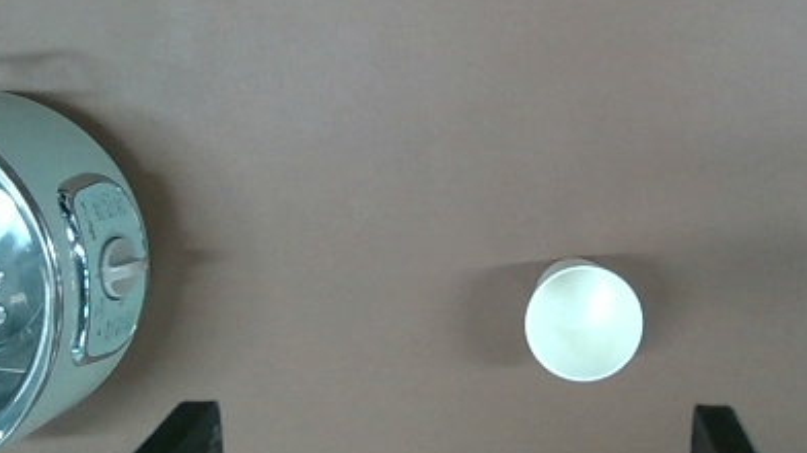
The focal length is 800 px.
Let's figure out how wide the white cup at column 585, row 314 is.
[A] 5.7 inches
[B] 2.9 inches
B
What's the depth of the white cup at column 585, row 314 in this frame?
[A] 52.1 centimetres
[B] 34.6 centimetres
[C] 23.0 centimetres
A
